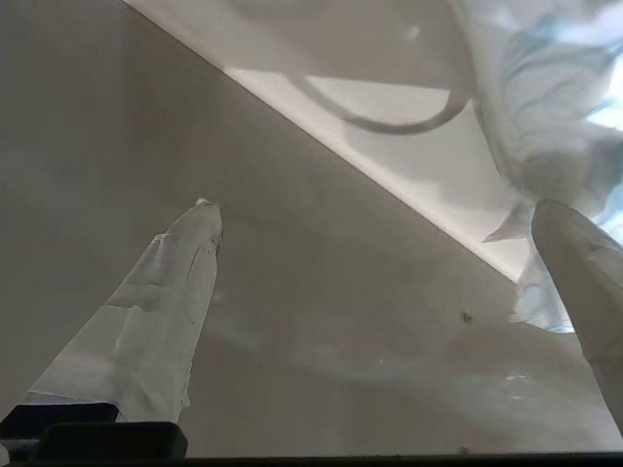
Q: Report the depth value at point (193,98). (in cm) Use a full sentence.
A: Point (193,98) lies at roughly 19.4 centimetres from the camera.
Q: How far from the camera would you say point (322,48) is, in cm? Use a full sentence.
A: In camera coordinates, point (322,48) has a depth of 17.5 centimetres.
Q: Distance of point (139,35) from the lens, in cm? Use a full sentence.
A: From the viewpoint of this photo, point (139,35) is 18.4 centimetres away.
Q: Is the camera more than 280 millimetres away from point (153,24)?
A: no
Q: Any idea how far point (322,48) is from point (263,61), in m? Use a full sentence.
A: Point (322,48) and point (263,61) are 0.028 metres apart.
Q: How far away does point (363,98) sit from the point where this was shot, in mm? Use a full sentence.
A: Along the camera's viewing axis, point (363,98) is 188 millimetres out.
